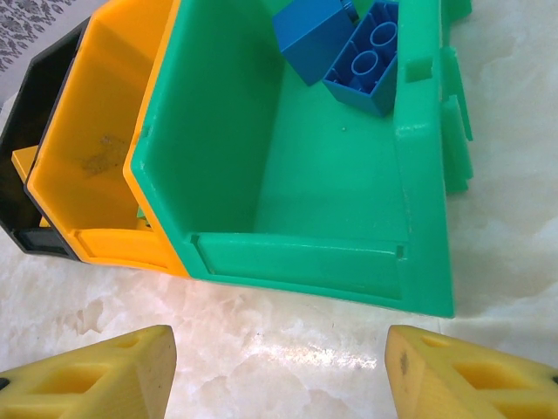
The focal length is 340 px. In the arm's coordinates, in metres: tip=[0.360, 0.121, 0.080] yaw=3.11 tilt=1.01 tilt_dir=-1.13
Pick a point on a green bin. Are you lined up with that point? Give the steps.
Green bin: at (296, 263)
Going straight down, the gripper lands at: (376, 348)
Gap right in the picture: about -0.012 m
Gap up in the picture: about 0.031 m
Picture right, in the arm's axes = (cos(yaw), sin(yaw)) = (cos(3.11), sin(3.11)) = (-1.000, 0.032)
Picture up, in the arm's axes = (-sin(yaw), cos(yaw)) = (-0.032, -1.000)
Move = gap right * picture right + gap up * picture up = -0.012 * (-1.000, 0.032) + 0.031 * (-0.032, -1.000) = (0.011, -0.031) m
Target = tip + move = (0.360, 0.121) + (0.011, -0.031) = (0.371, 0.090) m
Distance to move = sqrt(0.011^2 + (-0.031)^2) = 0.033 m
Lined up (within 0.02 m)? 0.033 >= 0.02, so no
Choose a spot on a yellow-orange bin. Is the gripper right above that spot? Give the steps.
Yellow-orange bin: at (97, 175)
Going straight down, the gripper lands at: (376, 348)
Gap right in the picture: about -0.174 m
Gap up in the picture: about 0.120 m
Picture right, in the arm's axes = (cos(yaw), sin(yaw)) = (cos(3.11), sin(3.11)) = (-1.000, 0.032)
Picture up, in the arm's axes = (-sin(yaw), cos(yaw)) = (-0.032, -1.000)
Move = gap right * picture right + gap up * picture up = -0.174 * (-1.000, 0.032) + 0.120 * (-0.032, -1.000) = (0.170, -0.126) m
Target = tip + move = (0.360, 0.121) + (0.170, -0.126) = (0.530, -0.005) m
Distance to move = sqrt(0.170^2 + (-0.126)^2) = 0.212 m
Lined up (within 0.02 m)? 0.212 >= 0.02, so no
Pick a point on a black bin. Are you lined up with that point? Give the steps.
Black bin: at (35, 105)
Going straight down, the gripper lands at: (376, 348)
Gap right in the picture: about -0.276 m
Gap up in the picture: about 0.217 m
Picture right, in the arm's axes = (cos(yaw), sin(yaw)) = (cos(3.11), sin(3.11)) = (-1.000, 0.032)
Picture up, in the arm's axes = (-sin(yaw), cos(yaw)) = (-0.032, -1.000)
Move = gap right * picture right + gap up * picture up = -0.276 * (-1.000, 0.032) + 0.217 * (-0.032, -1.000) = (0.269, -0.226) m
Target = tip + move = (0.360, 0.121) + (0.269, -0.226) = (0.629, -0.105) m
Distance to move = sqrt(0.269^2 + (-0.226)^2) = 0.351 m
Lined up (within 0.02 m)? 0.351 >= 0.02, so no
